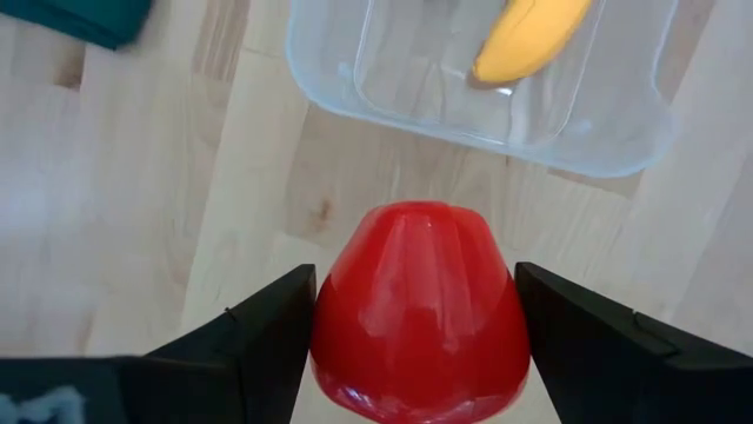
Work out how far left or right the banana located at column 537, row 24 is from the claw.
Right 2.3 in.
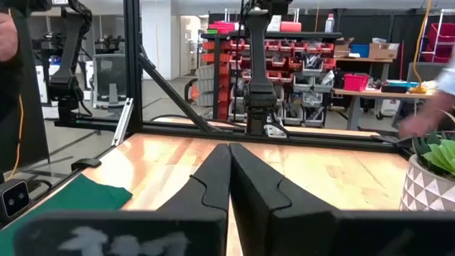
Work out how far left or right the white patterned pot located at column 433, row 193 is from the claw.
Right 9.7 in.
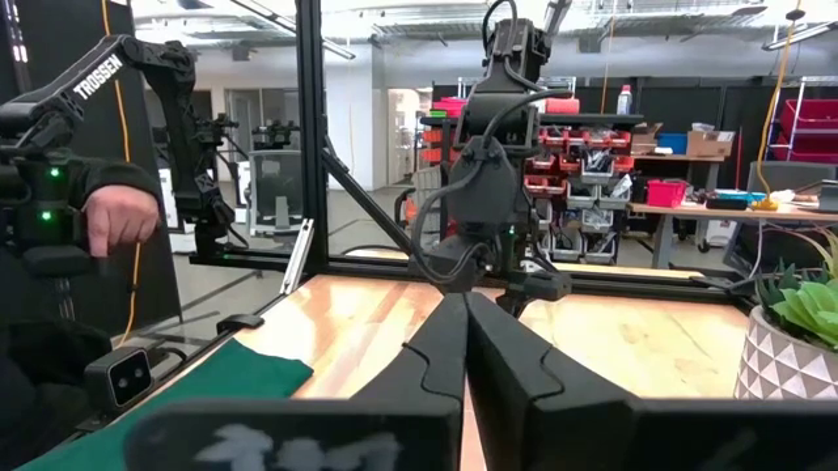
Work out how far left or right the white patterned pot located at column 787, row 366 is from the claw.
Right 9.7 in.
